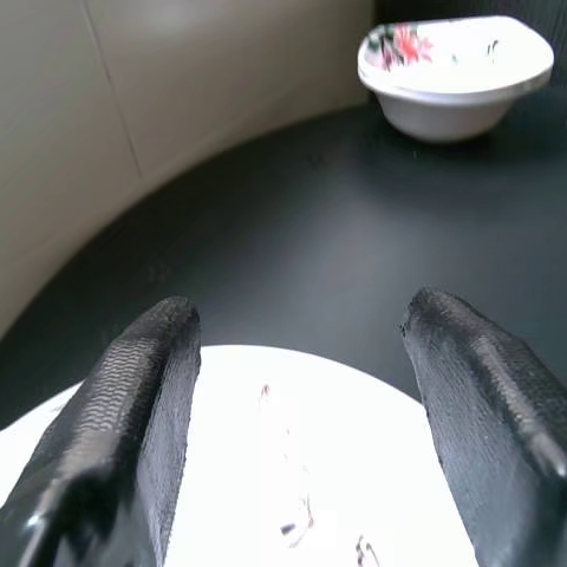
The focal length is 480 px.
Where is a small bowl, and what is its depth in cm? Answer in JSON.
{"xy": [455, 71], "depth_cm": 38.3}
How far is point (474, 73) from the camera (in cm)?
37.8
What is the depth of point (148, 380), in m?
0.07
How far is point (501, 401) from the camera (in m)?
0.07
